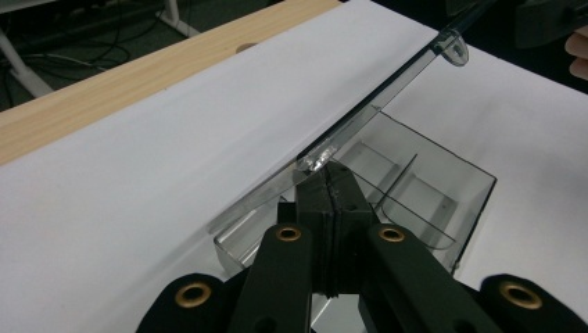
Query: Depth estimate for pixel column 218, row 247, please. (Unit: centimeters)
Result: 17.7 cm or so.
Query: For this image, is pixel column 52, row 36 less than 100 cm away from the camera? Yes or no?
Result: no
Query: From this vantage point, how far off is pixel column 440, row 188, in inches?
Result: 10.7 in from the camera.
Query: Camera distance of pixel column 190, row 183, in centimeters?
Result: Around 25.3 cm.
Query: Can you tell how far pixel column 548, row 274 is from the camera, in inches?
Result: That's 9.4 in.
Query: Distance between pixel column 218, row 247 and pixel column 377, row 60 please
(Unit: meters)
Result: 0.340 m or so.
